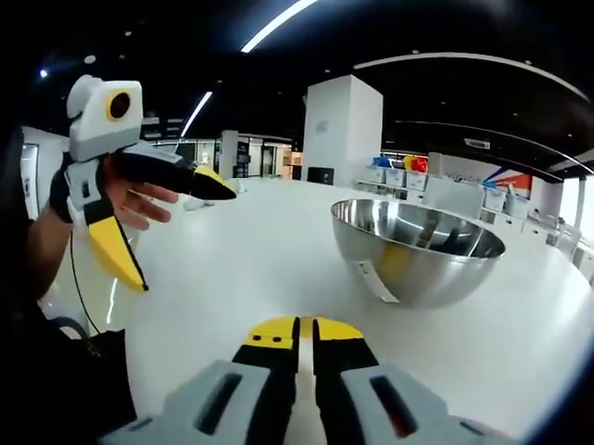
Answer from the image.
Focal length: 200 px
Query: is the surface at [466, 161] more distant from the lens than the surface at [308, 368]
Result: Yes
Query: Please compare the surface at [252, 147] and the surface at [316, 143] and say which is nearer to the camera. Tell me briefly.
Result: the surface at [316, 143]
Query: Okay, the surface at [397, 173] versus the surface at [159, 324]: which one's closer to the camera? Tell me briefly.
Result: The surface at [159, 324] is in front.
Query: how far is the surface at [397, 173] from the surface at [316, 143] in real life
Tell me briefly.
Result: My estimate is 5.1 ft.
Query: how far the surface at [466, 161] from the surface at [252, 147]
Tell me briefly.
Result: My estimate is 26.4 ft.
